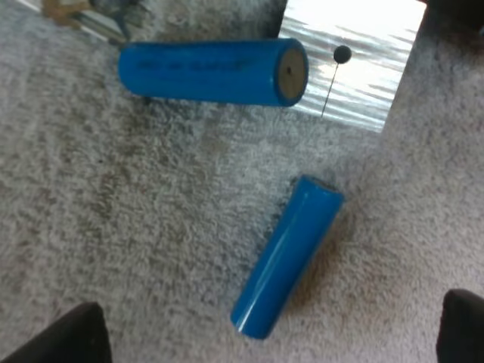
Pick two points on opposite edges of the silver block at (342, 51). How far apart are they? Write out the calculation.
Physical size ~ 3.7 cm
Edges: (279, 35), (404, 68)
Size in the image = sqrt((404 - 279)**2 + (68 - 35)**2) = 129 px
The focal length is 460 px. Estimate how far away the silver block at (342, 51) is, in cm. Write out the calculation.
Distance = focal length * physical size / size in the image = 460 * 3.7 / 129 = 13.2 cm
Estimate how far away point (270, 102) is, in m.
0.121
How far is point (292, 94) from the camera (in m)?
0.123
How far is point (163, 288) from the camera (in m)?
0.182
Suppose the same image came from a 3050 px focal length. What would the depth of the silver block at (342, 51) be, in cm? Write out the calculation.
Distance = focal length * physical size / size in the image = 3050 * 3.7 / 129 = 87.5 cm
